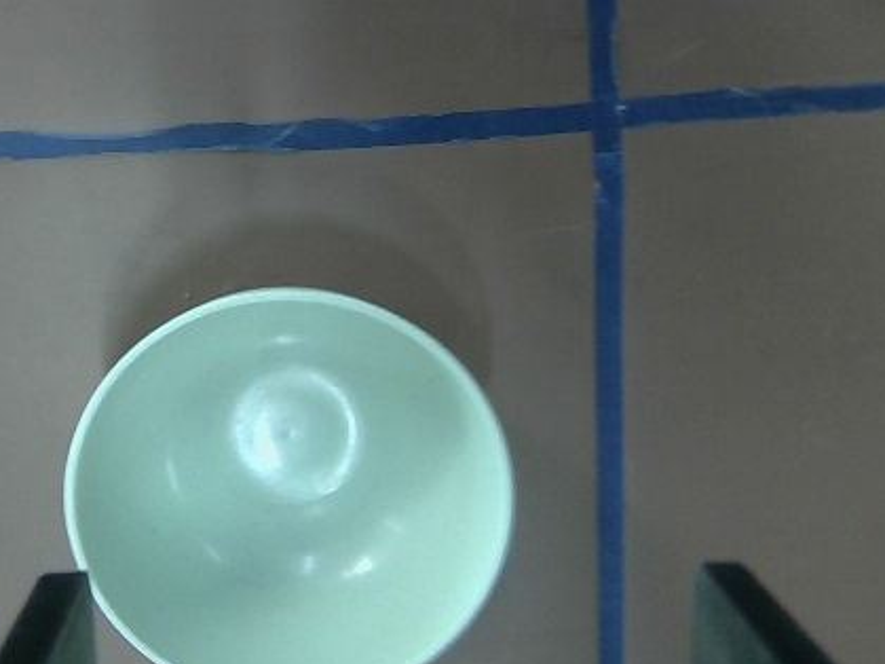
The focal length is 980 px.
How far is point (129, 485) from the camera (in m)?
0.32
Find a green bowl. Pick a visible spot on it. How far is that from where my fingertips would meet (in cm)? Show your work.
Where the fingertips would meet: pixel (385, 590), depth ≈ 16.0 cm
Green bowl: pixel (288, 472), depth ≈ 34.0 cm
Forward = object depth − fingertip depth = 34.0 − 16.0 = 18.0 cm
Right of the fingertips ≈ -2.0 cm
Down from the fingertips ≈ 2.4 cm
Straight-line distance = √(forward² + right² + down²) = √(18.0² + (-2.0)² + 2.4²) = 18.3 cm
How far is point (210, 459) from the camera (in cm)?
33.5
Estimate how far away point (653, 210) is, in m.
0.34
